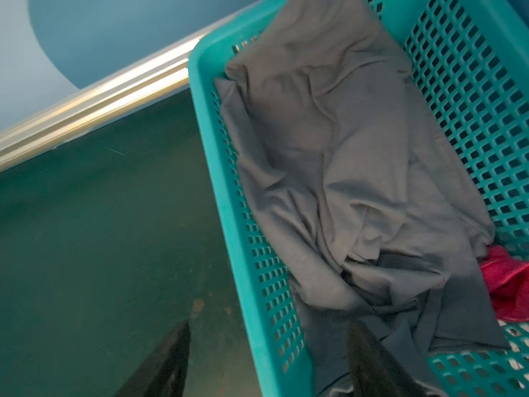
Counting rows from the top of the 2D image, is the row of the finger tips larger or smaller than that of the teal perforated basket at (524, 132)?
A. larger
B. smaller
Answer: A.
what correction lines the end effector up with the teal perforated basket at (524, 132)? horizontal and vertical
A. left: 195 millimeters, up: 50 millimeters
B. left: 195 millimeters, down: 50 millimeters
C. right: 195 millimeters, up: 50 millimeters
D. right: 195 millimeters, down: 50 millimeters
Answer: C.
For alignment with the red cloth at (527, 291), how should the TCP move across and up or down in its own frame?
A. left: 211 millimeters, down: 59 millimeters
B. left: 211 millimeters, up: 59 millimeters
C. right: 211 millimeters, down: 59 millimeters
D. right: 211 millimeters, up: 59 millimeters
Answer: C.
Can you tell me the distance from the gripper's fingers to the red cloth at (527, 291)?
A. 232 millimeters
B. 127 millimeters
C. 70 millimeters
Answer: A.
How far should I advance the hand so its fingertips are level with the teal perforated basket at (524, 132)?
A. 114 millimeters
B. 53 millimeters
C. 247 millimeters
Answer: A.
